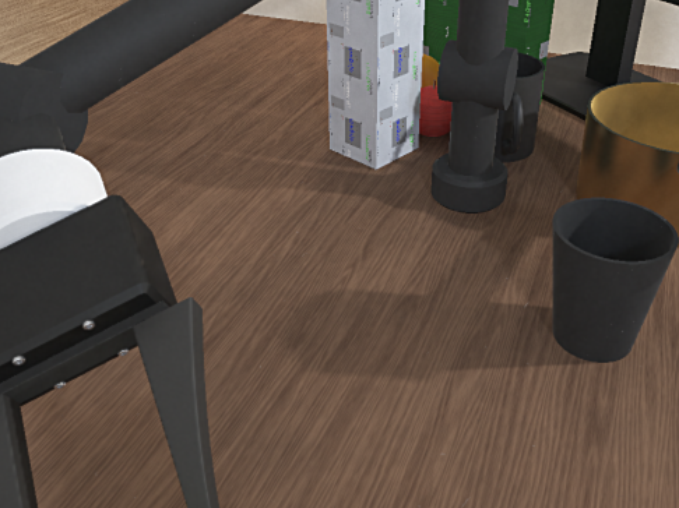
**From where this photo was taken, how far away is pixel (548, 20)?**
~33.5 inches

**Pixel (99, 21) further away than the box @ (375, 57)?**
No

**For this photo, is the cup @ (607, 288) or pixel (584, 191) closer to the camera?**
The cup @ (607, 288)

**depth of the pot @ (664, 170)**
~24.3 inches

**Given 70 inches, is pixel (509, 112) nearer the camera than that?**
Yes

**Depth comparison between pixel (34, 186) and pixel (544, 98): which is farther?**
Pixel (544, 98)

